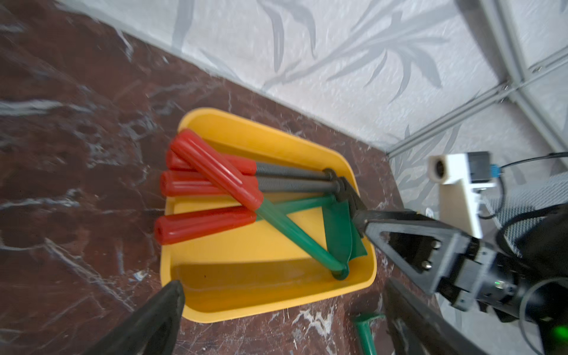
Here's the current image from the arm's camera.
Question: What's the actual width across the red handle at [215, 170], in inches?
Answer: 1.1 inches wide.

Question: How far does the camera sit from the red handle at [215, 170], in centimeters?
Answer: About 21.2 centimeters from the camera.

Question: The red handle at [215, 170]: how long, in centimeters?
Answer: My estimate is 11.3 centimeters.

